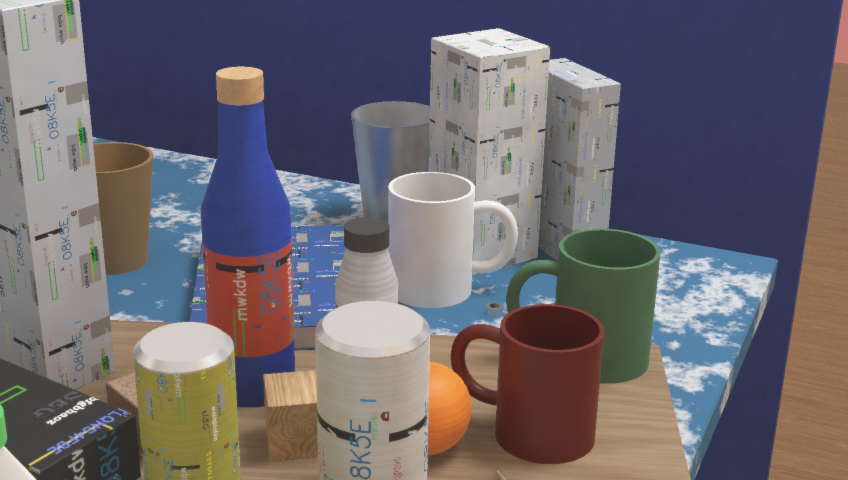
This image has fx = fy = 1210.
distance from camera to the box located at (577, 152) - 1013 mm
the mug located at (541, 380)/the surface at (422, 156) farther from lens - the surface at (422, 156)
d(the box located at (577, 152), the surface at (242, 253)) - 343 mm
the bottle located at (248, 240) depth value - 788 mm
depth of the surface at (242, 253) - 791 mm
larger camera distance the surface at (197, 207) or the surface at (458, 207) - the surface at (197, 207)
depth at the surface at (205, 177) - 1251 mm
